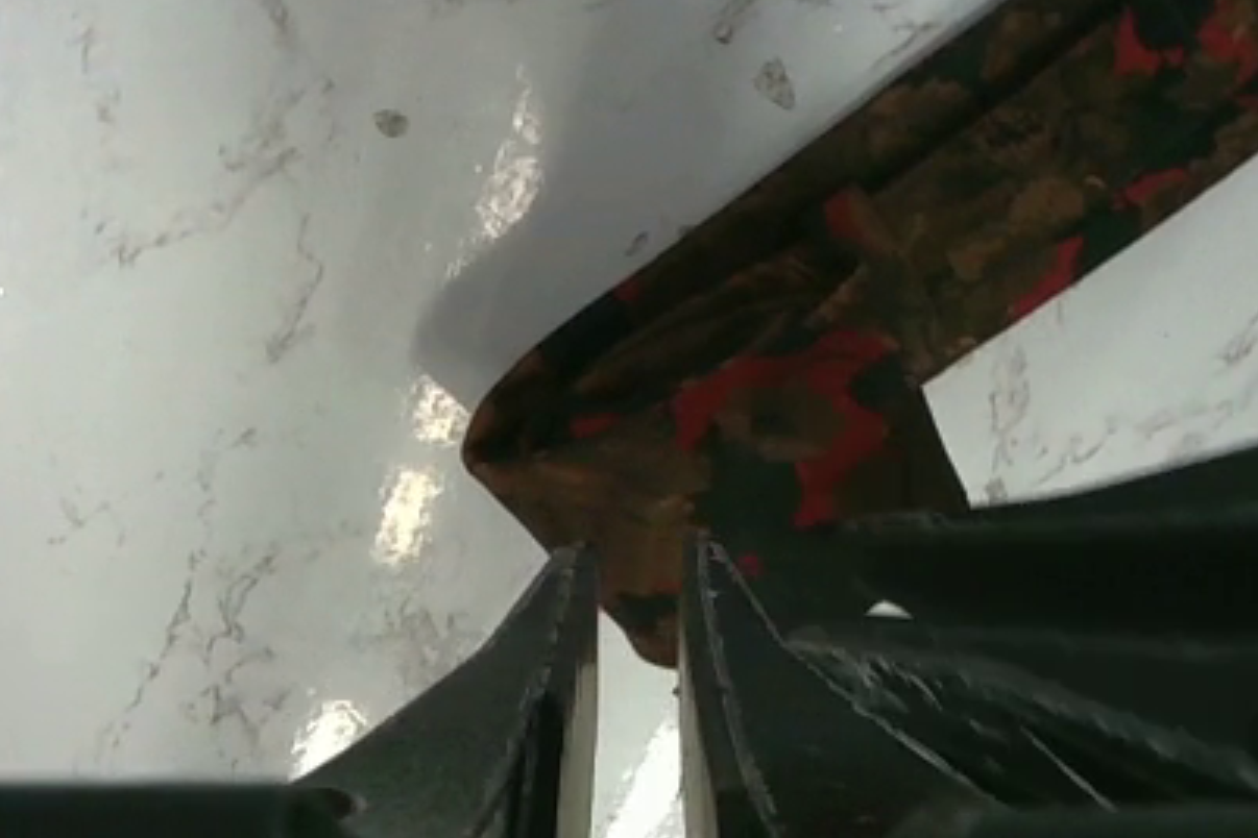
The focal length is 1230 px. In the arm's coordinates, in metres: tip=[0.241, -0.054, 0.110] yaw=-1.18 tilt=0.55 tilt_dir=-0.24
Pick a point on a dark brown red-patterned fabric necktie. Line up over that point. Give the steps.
Dark brown red-patterned fabric necktie: at (733, 395)
Spot straight below the gripper: (462, 298)
Offset right in the image: about 0.034 m
Offset up in the image: about -0.003 m
Image right, in the arm's axes = (cos(yaw), sin(yaw)) = (cos(-1.18), sin(-1.18)) = (0.381, -0.925)
Image up, in the arm's axes = (-sin(yaw), cos(yaw)) = (0.925, 0.381)
Move = offset right * image right + offset up * image up = 0.034 * (0.381, -0.925) + (-0.003) * (0.925, 0.381) = (0.010, -0.033) m
New position = tip + move = (0.241, -0.054) + (0.010, -0.033) = (0.251, -0.087) m
Length of the move = sqrt(0.010^2 + (-0.033)^2) = 0.034 m
Lined up to begin with (within 0.02 m)? 0.034 >= 0.02, so no
